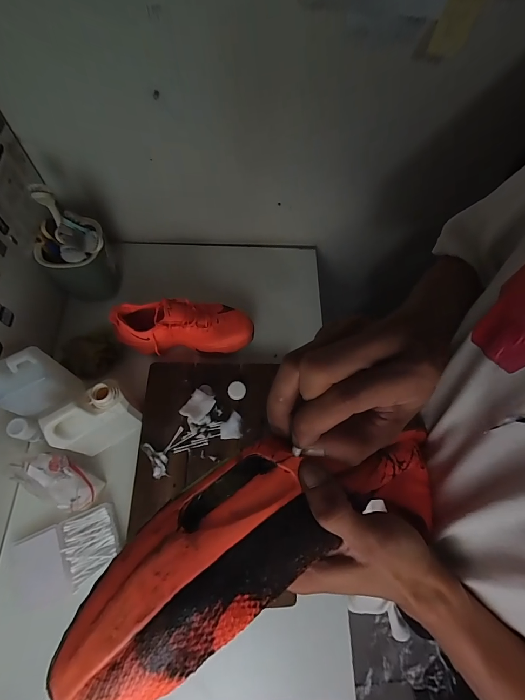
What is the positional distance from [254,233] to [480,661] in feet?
3.308

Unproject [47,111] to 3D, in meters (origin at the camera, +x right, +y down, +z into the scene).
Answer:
(-0.406, -0.449, 0.627)

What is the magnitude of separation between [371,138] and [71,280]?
2.216 feet

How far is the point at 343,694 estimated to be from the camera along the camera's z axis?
0.530 meters

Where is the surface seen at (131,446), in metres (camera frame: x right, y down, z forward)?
(-0.249, 0.185, 0.634)

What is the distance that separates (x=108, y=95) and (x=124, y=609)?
720 millimetres

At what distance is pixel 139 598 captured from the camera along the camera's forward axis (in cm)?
14.7

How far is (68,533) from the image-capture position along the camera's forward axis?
566 millimetres

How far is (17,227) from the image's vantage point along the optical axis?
1.991 ft

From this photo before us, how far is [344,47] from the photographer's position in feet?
1.559

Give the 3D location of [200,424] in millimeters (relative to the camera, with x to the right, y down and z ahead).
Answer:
(-114, 138, 615)

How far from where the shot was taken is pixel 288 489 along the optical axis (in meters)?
0.191

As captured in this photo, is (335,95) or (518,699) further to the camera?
(335,95)

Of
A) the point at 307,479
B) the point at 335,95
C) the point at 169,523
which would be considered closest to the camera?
the point at 169,523

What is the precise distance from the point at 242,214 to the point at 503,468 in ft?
2.940

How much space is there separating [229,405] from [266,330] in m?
0.206

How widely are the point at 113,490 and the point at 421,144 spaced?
90.4cm

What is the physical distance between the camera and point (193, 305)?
0.671m

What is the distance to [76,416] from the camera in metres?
0.513

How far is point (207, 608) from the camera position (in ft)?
0.494

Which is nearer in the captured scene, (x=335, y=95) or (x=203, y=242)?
(x=335, y=95)

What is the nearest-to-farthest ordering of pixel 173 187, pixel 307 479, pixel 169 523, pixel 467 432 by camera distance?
pixel 169 523
pixel 307 479
pixel 467 432
pixel 173 187

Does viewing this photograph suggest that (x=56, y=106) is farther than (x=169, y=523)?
Yes
